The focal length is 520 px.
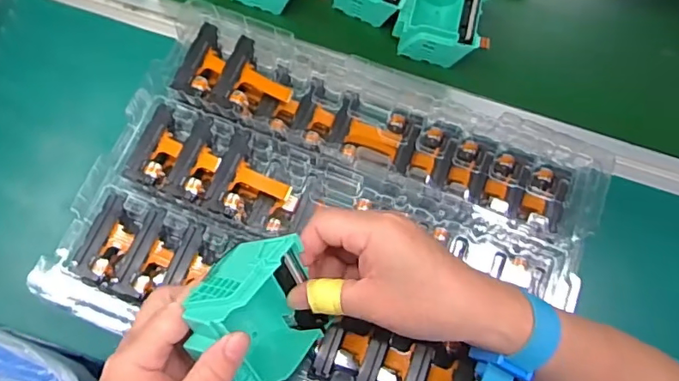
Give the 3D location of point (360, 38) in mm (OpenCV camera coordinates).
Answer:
(22, -155, 545)

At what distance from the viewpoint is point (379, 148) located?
45.2 cm

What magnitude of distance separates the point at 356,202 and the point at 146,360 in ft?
0.71

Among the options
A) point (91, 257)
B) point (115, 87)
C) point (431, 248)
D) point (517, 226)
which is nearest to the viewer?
point (431, 248)

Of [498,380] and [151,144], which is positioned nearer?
[498,380]

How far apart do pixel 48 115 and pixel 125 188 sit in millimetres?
172

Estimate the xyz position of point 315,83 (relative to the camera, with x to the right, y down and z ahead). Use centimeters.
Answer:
(-2.1, -9.2, 46.2)

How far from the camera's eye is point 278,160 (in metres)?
0.43

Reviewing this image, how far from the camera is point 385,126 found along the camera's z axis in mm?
463

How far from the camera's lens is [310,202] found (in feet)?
1.40

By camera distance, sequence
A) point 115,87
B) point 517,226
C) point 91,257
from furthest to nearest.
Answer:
point 115,87
point 517,226
point 91,257

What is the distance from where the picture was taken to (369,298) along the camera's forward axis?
0.944 ft

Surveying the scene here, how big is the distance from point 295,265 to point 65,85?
0.35 meters

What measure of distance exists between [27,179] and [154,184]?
0.17 metres

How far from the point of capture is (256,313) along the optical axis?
32.6 cm

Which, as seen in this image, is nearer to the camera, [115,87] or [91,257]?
[91,257]

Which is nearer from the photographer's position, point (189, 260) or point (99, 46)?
point (189, 260)

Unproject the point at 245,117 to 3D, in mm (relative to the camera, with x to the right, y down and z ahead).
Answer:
(-79, -59, 437)

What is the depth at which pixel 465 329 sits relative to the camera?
0.28m

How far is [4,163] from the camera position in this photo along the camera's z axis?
19.17 inches

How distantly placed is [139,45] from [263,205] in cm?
23.1

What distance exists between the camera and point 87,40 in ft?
1.74

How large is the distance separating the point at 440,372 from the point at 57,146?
0.41 meters
